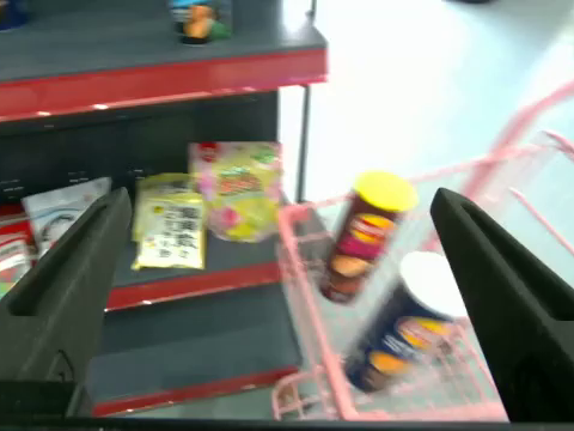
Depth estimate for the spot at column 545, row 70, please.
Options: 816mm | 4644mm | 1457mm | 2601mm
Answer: 2601mm
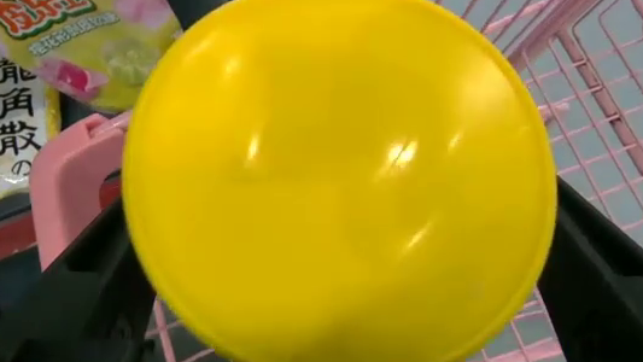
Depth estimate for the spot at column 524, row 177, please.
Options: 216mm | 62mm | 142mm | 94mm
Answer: 62mm
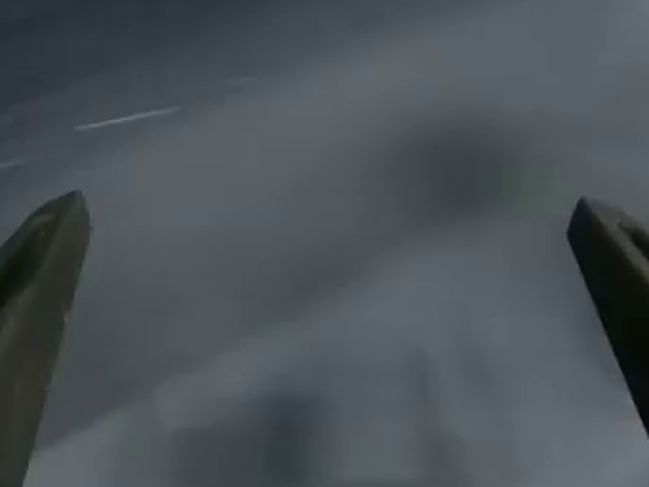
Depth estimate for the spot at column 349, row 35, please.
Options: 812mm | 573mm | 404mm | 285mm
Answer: 404mm
